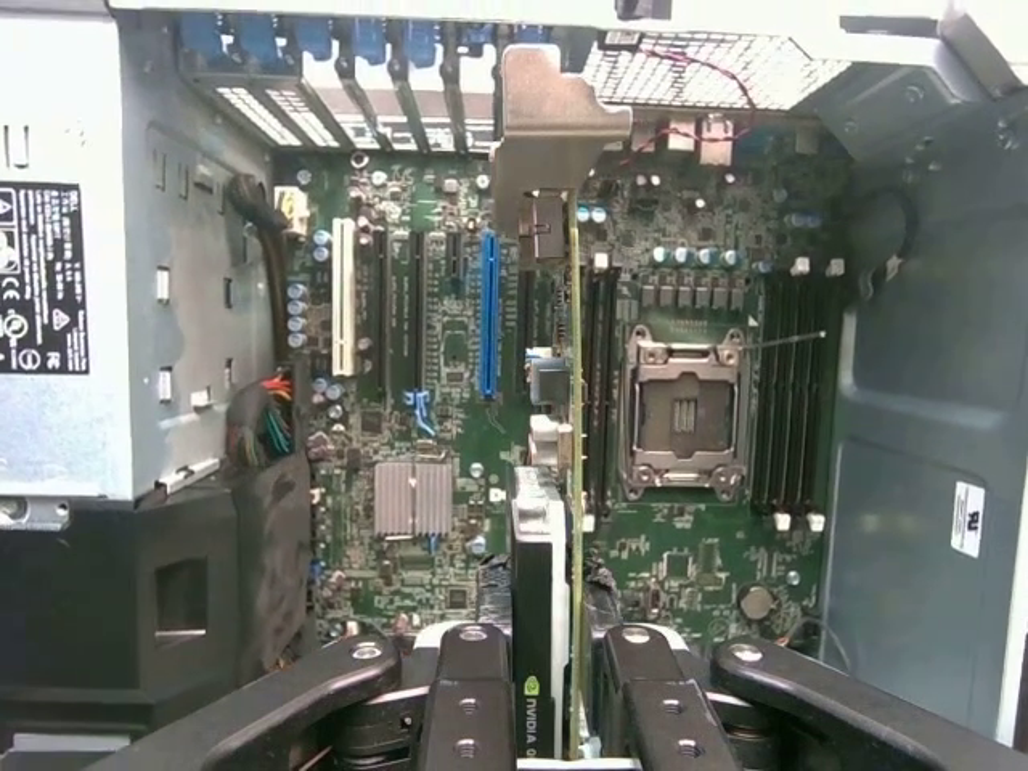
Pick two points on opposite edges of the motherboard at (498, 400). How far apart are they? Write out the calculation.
Actual size ≈ 30.6 cm
Edge pixels: (312, 410), (833, 383)
Size in the image = √((833 - 312)² + (410 - 383)²) = 522 px
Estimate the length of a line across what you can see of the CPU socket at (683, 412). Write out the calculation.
Actual size ≈ 8.3 cm
Edge pixels: (682, 485), (685, 343)
Size in the image = √((685 - 682)² + (485 - 343)²) = 142 px
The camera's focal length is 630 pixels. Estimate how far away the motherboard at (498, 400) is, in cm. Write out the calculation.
Distance from the camera = focal length × actual size / size in the image = 630 × 30.6 / 522 = 36.9 cm
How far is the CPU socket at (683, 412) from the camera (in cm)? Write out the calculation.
Distance from the camera = focal length × actual size / size in the image = 630 × 8.3 / 142 = 36.8 cm
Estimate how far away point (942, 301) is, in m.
0.29
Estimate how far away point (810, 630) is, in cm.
38.2
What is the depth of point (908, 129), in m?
0.27
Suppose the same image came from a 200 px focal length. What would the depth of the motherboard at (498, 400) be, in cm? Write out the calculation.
Distance from the camera = focal length × actual size / size in the image = 200 × 30.6 / 522 = 11.7 cm
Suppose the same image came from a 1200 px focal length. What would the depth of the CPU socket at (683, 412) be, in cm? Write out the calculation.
Distance from the camera = focal length × actual size / size in the image = 1200 × 8.3 / 142 = 70.1 cm
